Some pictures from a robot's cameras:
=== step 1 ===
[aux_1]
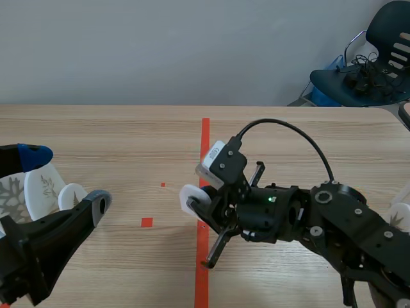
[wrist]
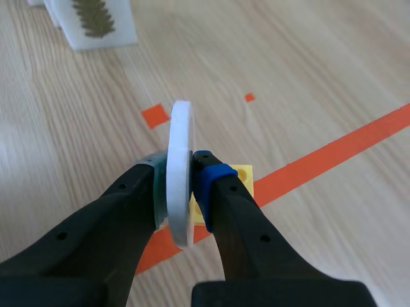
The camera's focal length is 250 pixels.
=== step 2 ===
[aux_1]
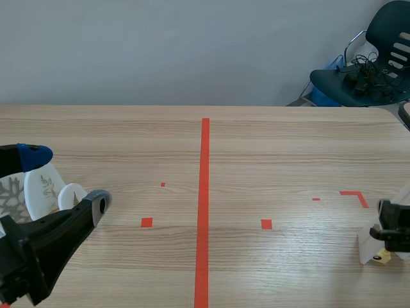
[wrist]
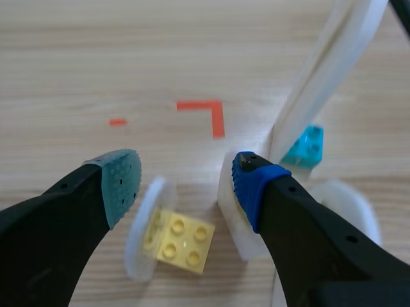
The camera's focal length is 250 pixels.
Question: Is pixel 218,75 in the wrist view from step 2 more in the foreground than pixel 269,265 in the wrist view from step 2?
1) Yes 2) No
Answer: 2)

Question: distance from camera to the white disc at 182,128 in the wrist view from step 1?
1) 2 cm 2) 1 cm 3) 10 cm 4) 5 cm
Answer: 3)

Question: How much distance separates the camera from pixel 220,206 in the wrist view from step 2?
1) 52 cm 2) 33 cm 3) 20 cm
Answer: 3)

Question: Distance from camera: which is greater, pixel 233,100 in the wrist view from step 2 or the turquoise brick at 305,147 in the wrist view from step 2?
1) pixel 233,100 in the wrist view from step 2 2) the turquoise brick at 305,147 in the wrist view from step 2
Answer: 1)

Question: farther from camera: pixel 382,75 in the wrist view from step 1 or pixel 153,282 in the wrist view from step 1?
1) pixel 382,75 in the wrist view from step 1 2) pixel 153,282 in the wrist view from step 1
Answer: 1)

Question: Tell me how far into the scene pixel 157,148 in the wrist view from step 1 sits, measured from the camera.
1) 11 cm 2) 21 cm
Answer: 2)

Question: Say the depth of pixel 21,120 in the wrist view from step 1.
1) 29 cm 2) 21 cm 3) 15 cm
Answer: 2)

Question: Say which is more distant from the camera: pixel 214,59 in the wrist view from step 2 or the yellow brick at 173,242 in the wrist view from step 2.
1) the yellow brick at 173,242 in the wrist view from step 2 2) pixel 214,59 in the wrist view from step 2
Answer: 2)

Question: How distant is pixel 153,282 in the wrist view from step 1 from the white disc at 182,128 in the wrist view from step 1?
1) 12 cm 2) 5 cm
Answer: 1)

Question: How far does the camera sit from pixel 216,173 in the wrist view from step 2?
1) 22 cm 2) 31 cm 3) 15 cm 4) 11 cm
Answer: 1)

